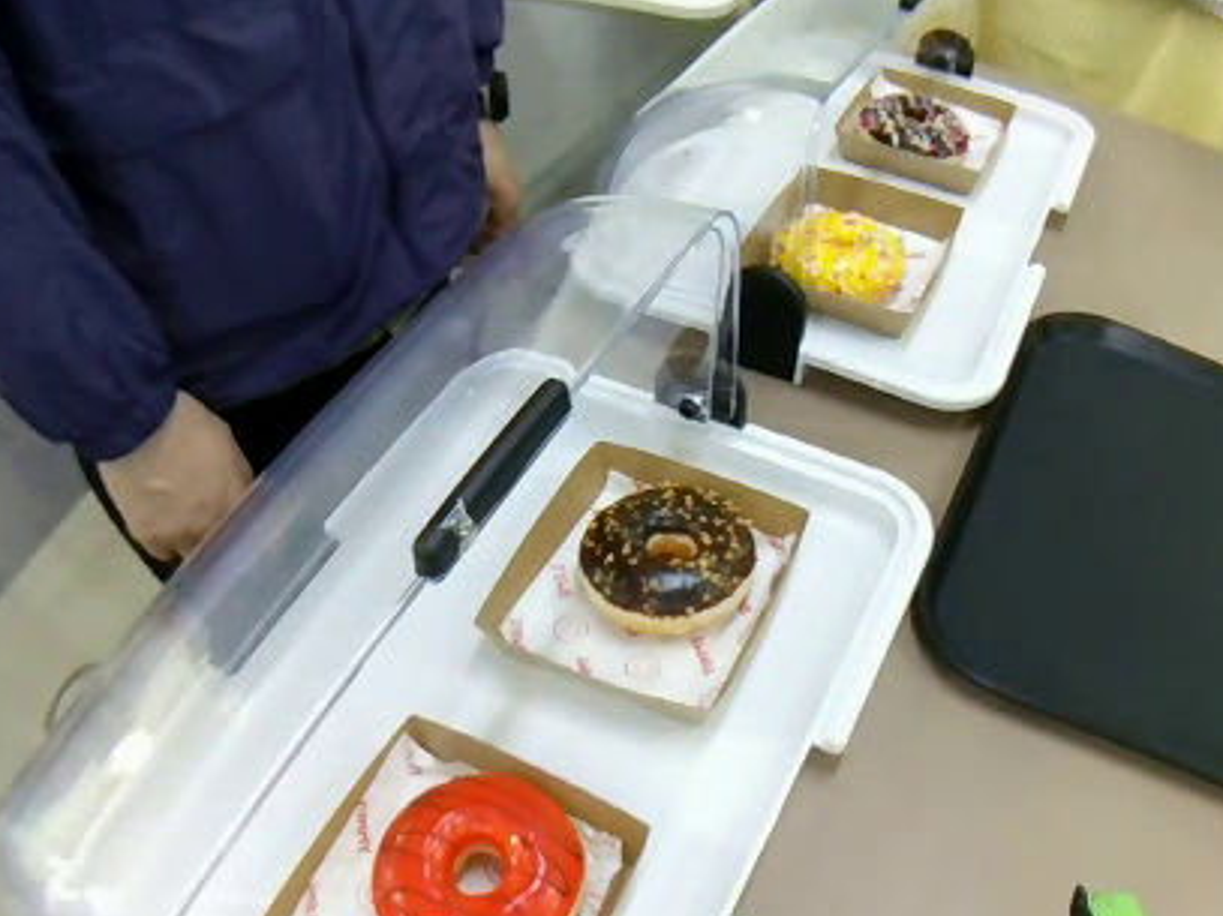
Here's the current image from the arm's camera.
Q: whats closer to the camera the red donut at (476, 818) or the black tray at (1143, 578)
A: The red donut
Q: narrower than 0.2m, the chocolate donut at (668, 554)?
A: Yep
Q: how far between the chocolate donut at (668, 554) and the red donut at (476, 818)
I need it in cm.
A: Roughly 17.8cm
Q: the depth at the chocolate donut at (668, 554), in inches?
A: Roughly 22.6in
